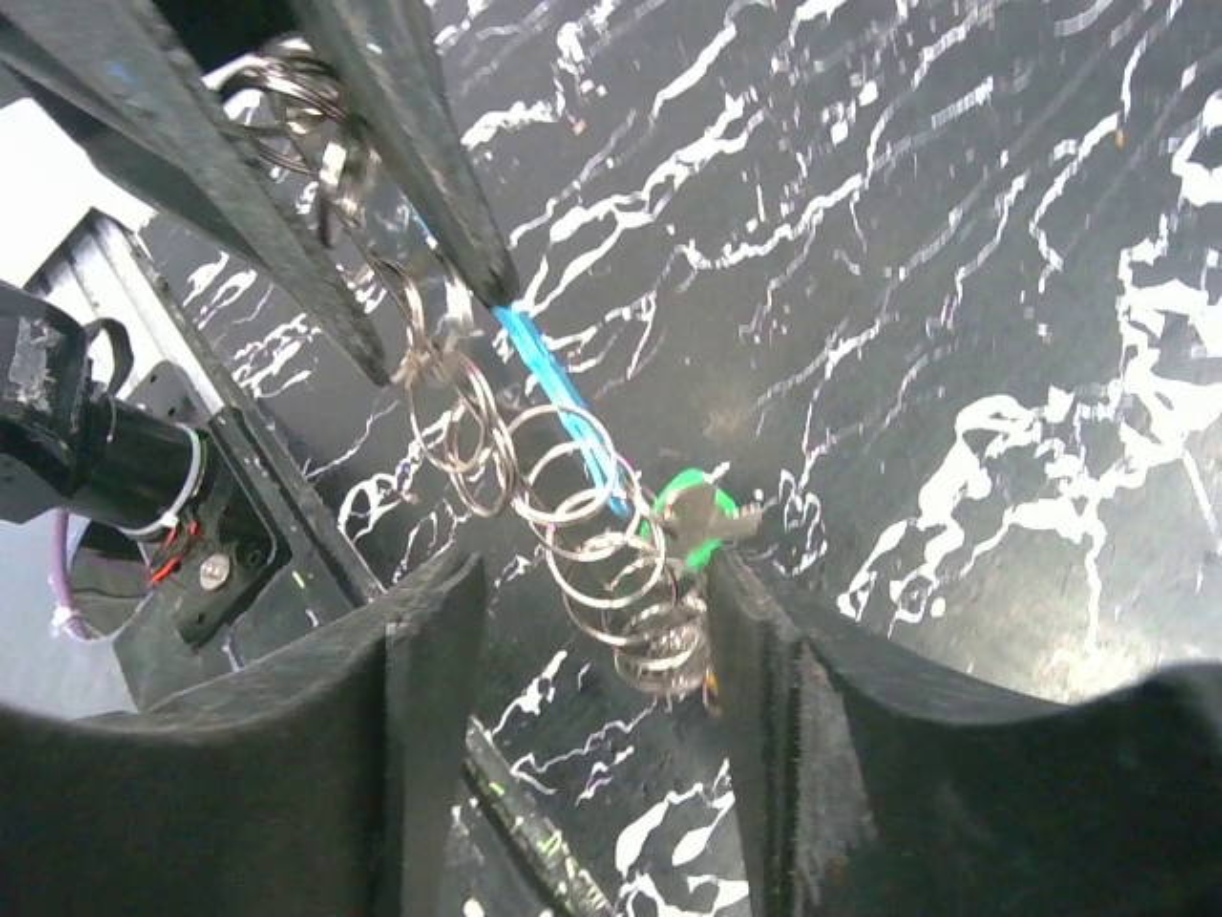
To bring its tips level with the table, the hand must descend thirteen centimetres.
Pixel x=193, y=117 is twenty-two centimetres above the table.
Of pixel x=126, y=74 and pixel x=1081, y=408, pixel x=126, y=74 is higher.
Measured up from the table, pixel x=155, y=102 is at twenty-two centimetres.
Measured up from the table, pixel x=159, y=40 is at twenty-two centimetres.
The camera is twenty-six centimetres above the table.
